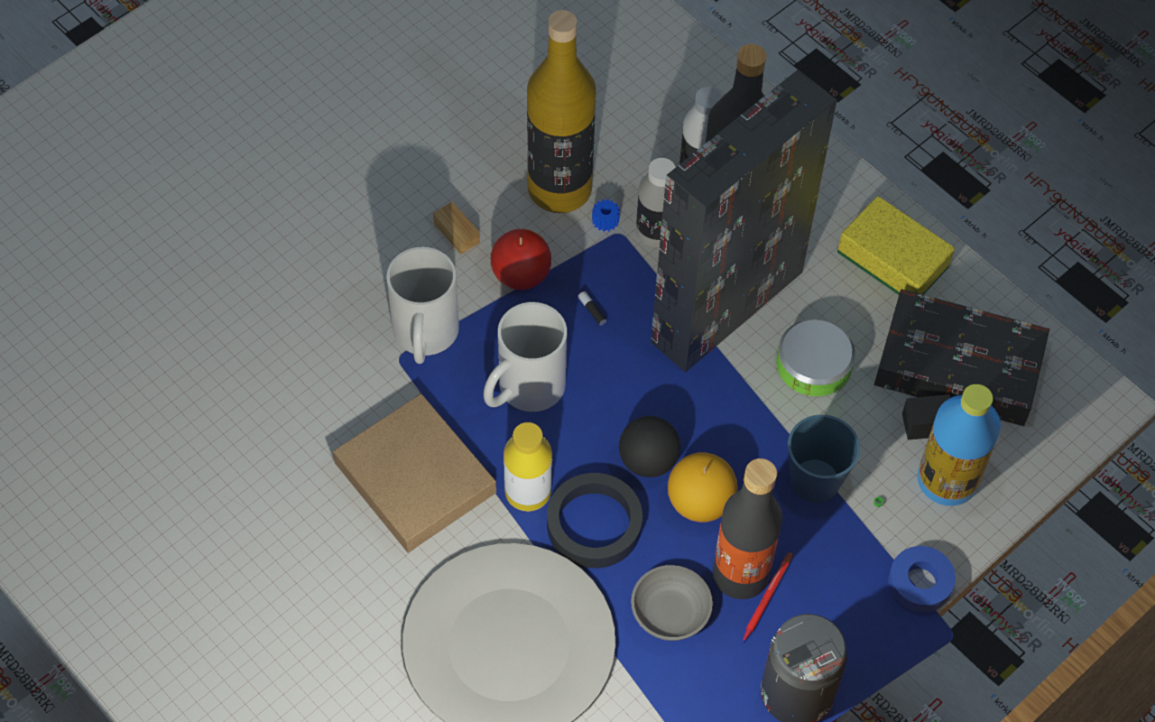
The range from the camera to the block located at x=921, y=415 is 229 cm.
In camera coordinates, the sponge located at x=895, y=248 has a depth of 239 cm.
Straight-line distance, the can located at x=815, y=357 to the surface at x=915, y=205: 27 cm.
